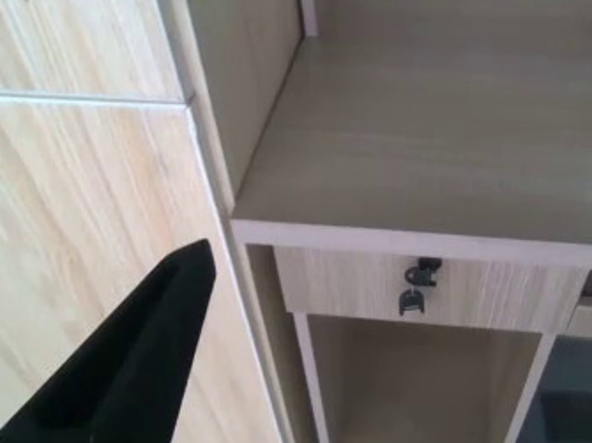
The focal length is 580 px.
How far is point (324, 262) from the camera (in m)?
0.55
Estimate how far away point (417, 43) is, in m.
0.69
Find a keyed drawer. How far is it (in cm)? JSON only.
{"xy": [493, 295], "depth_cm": 56.9}
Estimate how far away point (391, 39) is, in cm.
69.3
